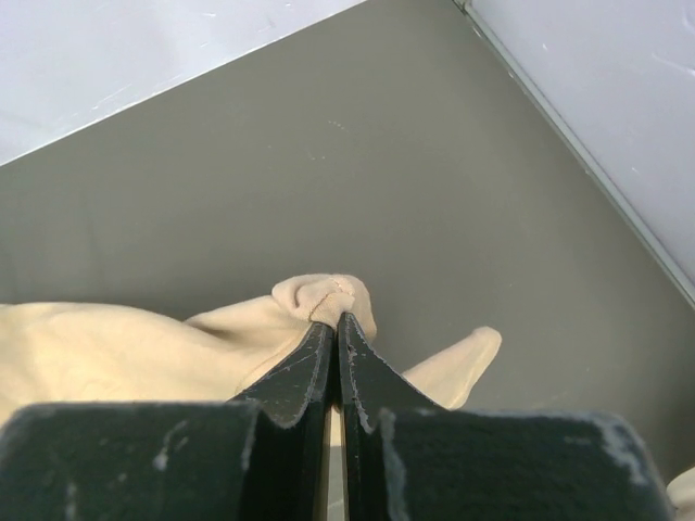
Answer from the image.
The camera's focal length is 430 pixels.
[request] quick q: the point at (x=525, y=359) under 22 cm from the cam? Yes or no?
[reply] no
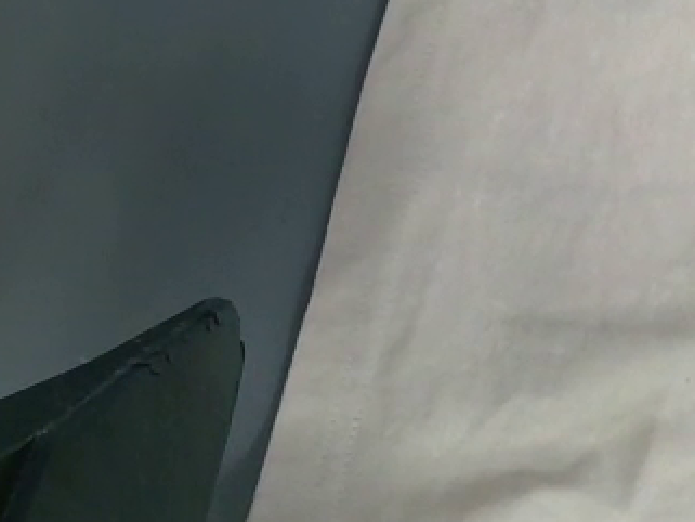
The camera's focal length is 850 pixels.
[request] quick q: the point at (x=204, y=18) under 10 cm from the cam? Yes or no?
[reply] no
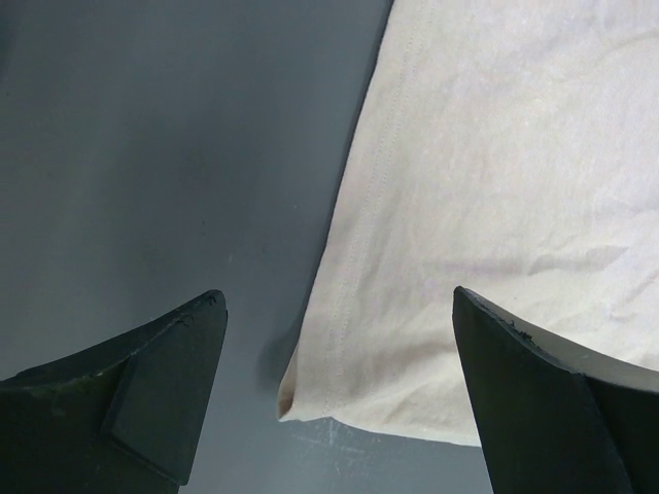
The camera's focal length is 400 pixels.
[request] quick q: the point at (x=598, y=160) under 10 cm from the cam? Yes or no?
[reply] no
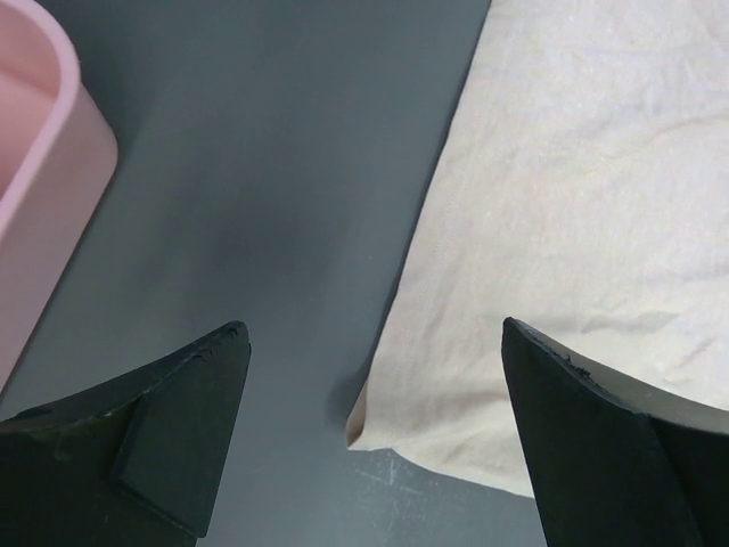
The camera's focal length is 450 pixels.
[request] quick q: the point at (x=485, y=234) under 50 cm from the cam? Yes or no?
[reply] yes
